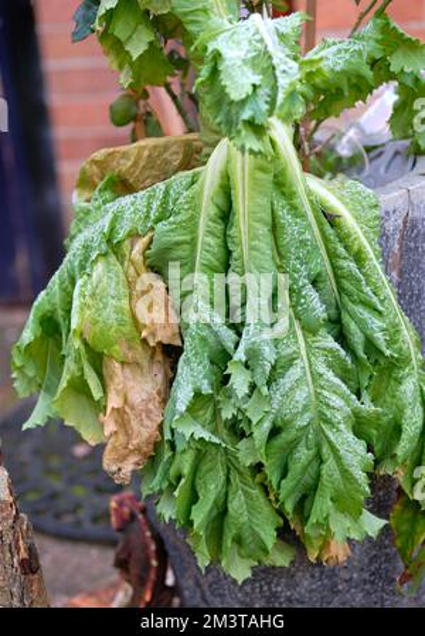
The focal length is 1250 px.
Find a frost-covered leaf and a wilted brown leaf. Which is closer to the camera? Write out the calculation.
Frost-covered leaf: at (251, 78), depth: about 91.8 cm
Wilted brown leaf: at (133, 410), depth: about 105.5 cm
Depths: 91.8 < 105.5
Closer to the camera: frost-covered leaf
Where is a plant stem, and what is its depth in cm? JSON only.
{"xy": [177, 105], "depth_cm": 122.8}
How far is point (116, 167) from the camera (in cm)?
114.4
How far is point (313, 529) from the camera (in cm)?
103.8
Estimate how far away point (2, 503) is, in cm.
101.8
